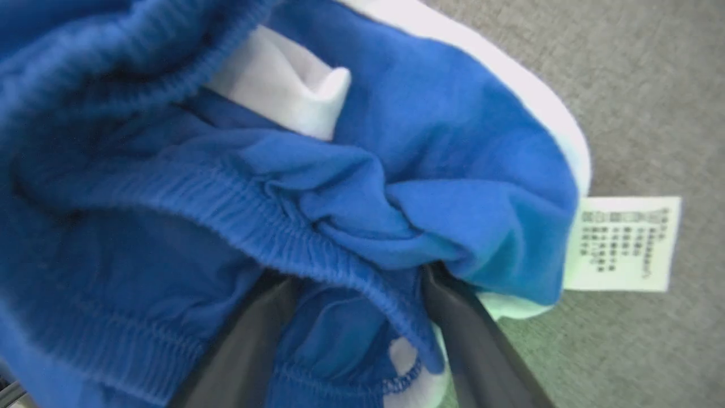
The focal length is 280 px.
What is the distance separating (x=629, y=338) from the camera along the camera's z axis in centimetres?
8.2

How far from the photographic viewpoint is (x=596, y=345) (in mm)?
84

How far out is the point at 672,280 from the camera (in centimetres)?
8.0

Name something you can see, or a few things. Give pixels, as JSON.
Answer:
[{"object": "gathered waistband", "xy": [238, 209]}, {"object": "garment", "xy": [425, 124]}]

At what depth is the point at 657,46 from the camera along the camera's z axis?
0.255ft
